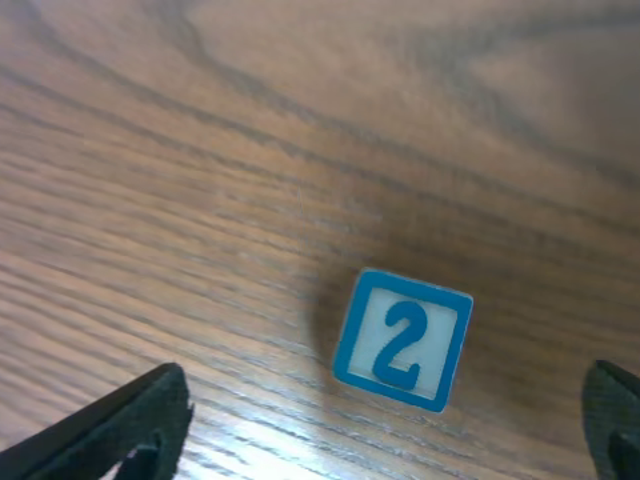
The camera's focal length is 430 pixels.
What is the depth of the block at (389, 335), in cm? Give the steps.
Real size ≈ 3.0 cm
Edge pixels: (344, 323), (459, 355)
Apparent size = sqrt((459 - 344)^2 + (355 - 323)^2) = 119 px
Distance = focal length * real size / apparent size = 430 * 3.0 / 119 = 10.8 cm
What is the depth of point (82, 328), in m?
0.150
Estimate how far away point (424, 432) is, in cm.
13.2
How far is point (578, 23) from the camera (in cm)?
15.3
